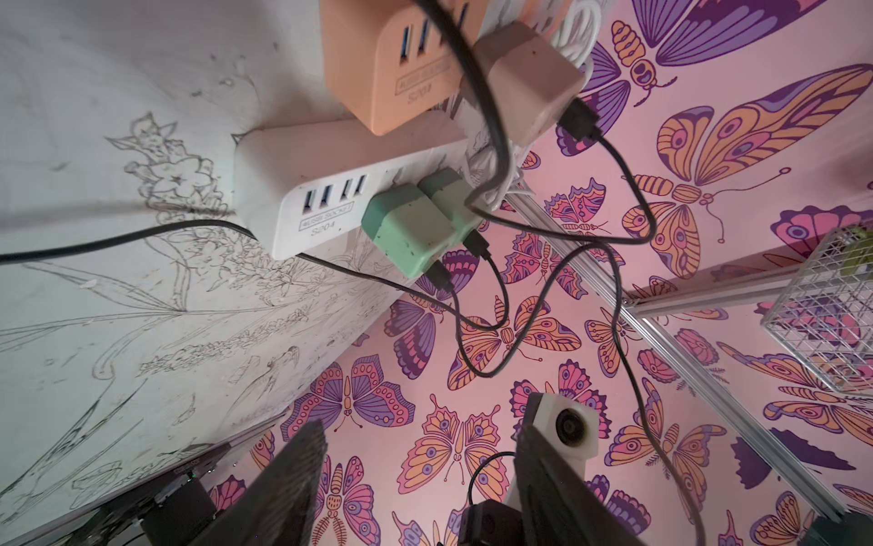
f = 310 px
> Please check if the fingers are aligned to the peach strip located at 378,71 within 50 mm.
no
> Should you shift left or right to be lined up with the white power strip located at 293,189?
My answer: left.
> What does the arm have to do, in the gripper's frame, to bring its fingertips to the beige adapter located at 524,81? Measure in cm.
The TCP reaches the beige adapter located at 524,81 after a tool-frame translation of 4.6 cm to the right, 9.6 cm up and 9.6 cm forward.
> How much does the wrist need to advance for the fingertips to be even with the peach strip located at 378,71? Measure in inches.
Approximately 2.6 in.
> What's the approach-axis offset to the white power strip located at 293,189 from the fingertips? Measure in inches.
Close to 2.4 in.
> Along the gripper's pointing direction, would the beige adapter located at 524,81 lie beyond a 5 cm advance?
yes
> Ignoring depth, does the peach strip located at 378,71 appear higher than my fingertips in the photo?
Yes.
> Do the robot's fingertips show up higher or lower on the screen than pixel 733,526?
In the picture, the robot's fingertips appear higher than pixel 733,526.
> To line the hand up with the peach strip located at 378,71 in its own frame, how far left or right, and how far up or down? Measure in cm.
To line the gripper up with the peach strip located at 378,71 in its own frame, it should move 1.6 cm to the left and 9.7 cm up.
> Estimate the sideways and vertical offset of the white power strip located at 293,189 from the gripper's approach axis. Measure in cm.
Shift 5.2 cm to the left and 5.8 cm up.
